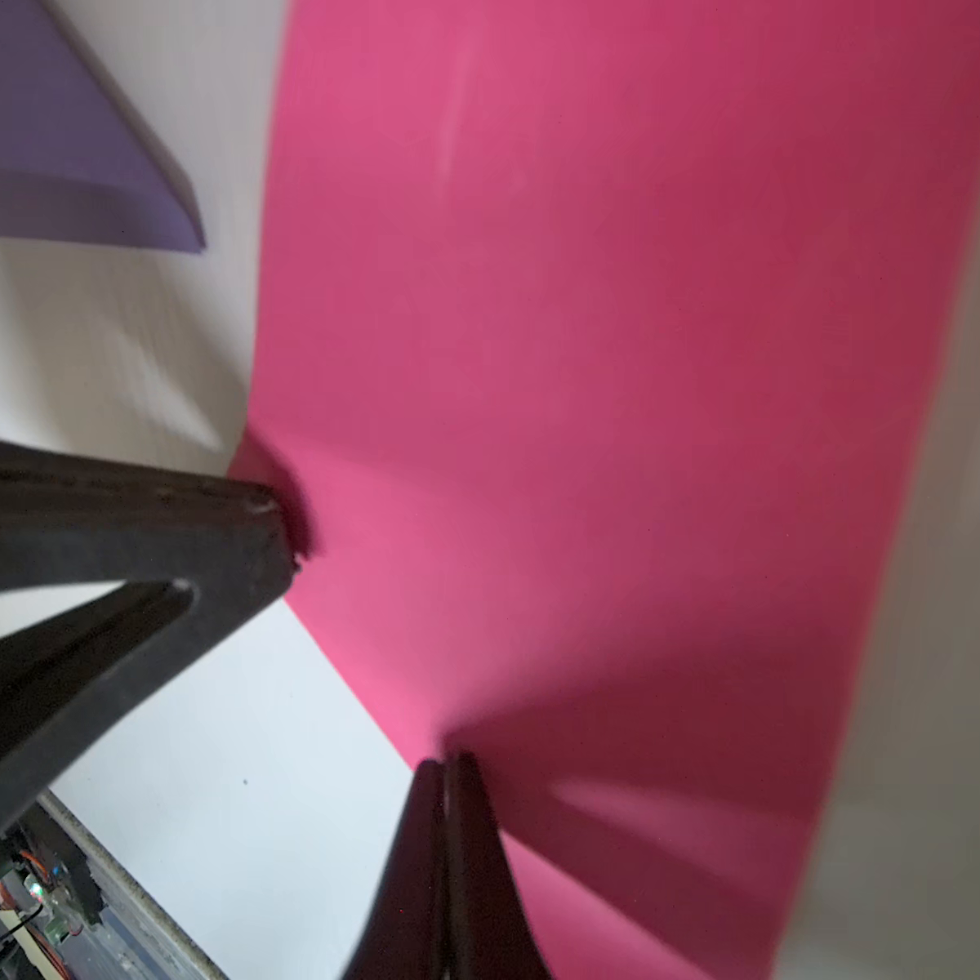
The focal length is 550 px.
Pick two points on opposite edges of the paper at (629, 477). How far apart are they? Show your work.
Physical size: about 8.0 cm
Opposite edges: (276, 453), (902, 497)
Apparent size = sqrt((902 - 276)^2 + (497 - 453)^2) = 628 px
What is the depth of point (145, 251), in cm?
8.7
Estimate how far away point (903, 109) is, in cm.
4.0
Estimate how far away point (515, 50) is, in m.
0.050
